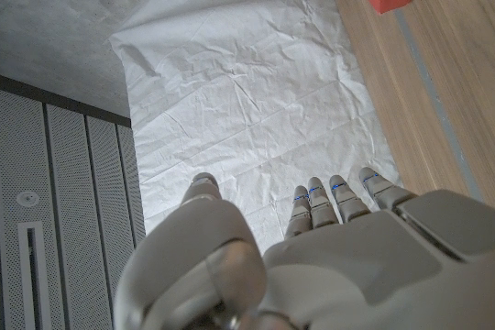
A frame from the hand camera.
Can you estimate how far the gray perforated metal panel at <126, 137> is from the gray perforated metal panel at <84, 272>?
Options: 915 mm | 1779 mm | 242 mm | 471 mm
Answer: 915 mm
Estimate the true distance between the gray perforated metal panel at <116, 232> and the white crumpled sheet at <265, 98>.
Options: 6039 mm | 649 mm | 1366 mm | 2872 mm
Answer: 1366 mm
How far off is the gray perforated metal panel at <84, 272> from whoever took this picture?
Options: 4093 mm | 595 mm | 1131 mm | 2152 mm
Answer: 1131 mm
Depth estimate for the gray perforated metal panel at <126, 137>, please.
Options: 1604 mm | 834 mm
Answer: 1604 mm
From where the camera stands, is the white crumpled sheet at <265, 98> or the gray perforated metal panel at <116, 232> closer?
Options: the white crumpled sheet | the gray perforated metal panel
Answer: the white crumpled sheet
